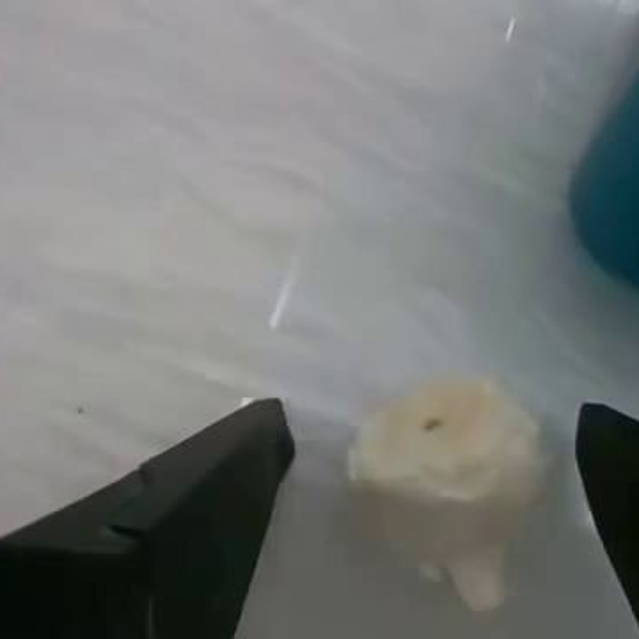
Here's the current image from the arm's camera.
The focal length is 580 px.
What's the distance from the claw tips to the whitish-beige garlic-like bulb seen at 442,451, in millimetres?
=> 15 millimetres.
